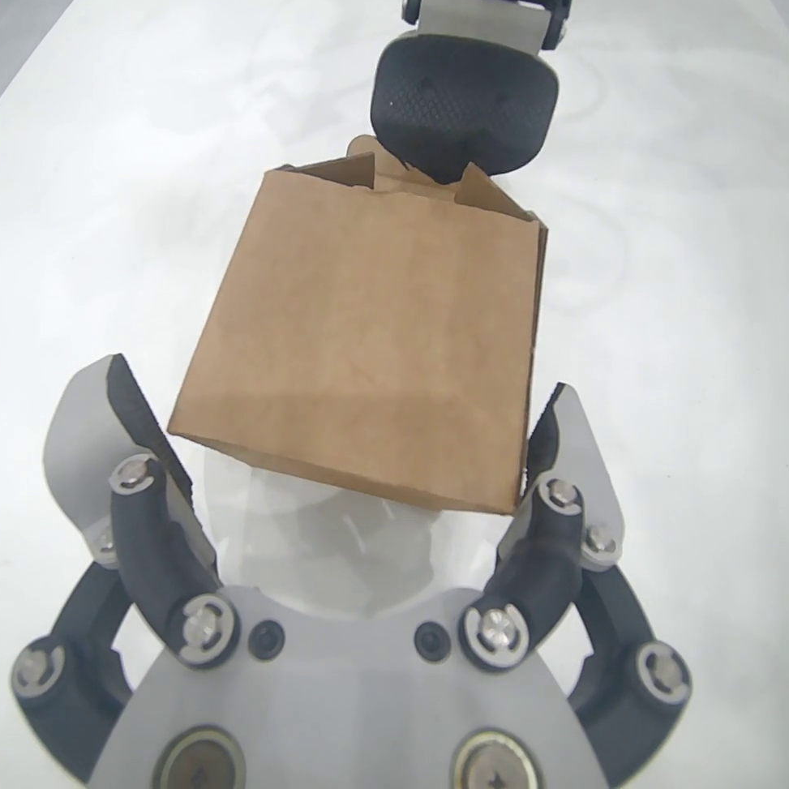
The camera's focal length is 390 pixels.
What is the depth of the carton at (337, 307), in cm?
10.3
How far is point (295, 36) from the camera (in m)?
0.257
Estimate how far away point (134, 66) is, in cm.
24.9
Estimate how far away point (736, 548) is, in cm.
15.3
